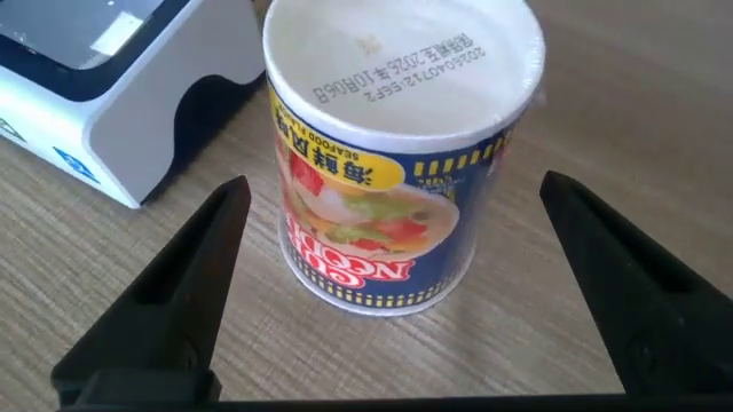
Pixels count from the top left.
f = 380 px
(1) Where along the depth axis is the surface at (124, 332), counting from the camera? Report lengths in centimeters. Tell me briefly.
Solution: 6.7 cm or so.
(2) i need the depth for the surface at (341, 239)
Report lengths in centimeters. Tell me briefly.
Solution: Its depth is about 12.4 cm.
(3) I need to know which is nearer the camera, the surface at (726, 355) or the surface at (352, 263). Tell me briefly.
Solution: The surface at (726, 355) is closer to the camera.
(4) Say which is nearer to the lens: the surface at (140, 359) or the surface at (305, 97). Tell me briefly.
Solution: The surface at (140, 359) is closer.
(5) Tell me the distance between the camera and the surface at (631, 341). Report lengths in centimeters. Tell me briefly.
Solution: Close to 7.9 cm.
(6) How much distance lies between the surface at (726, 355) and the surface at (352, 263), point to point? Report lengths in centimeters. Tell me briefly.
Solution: approx 9.7 cm
